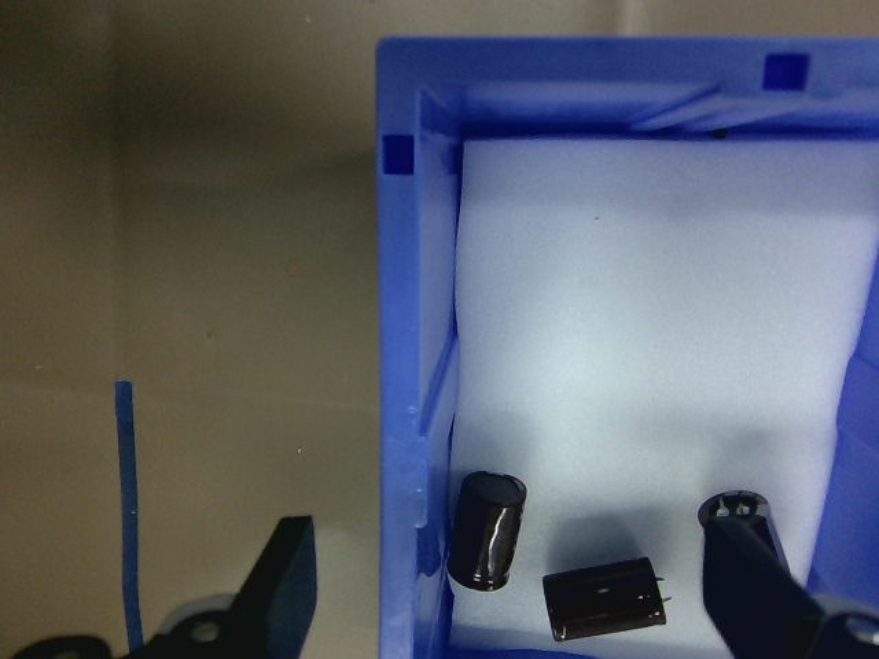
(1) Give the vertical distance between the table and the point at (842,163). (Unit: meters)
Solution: Approx. 0.029 metres
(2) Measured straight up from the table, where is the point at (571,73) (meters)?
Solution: Approx. 0.136 metres
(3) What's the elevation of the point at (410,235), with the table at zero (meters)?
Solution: Approx. 0.137 metres
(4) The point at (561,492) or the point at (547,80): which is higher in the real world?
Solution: The point at (547,80)
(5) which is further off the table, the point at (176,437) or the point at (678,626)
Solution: The point at (678,626)
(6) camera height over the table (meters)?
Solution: Approx. 0.306 metres
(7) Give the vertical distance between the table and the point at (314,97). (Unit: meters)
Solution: Approx. 0.000 metres
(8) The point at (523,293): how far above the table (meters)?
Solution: Approx. 0.026 metres
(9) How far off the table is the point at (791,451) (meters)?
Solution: Approx. 0.024 metres
